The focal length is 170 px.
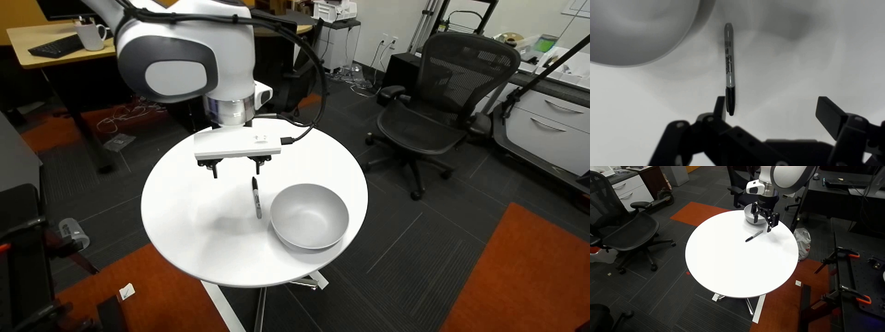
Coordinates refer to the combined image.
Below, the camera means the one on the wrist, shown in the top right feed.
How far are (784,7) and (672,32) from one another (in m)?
0.141

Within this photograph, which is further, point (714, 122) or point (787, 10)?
point (787, 10)

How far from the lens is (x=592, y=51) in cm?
17.4

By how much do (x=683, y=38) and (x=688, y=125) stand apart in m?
0.091

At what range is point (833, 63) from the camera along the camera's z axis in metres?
0.244

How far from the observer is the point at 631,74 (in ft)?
0.813

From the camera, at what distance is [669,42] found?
18.6cm

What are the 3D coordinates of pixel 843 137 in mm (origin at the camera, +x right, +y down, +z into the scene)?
(55, 28, 89)

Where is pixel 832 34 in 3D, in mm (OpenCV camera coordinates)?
(127, -66, 228)

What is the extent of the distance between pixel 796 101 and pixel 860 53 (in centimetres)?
11.1

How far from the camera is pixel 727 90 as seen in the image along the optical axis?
0.255 m

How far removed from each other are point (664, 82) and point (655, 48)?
0.244 feet

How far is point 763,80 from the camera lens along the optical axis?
0.254m

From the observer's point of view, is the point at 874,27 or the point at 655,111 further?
the point at 655,111

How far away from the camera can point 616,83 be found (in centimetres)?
25.3

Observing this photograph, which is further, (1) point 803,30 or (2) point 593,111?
(2) point 593,111

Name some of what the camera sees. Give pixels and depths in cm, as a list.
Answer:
- marker (730, 66): 23.8 cm
- table (636, 120): 27.8 cm

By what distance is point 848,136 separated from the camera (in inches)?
3.55
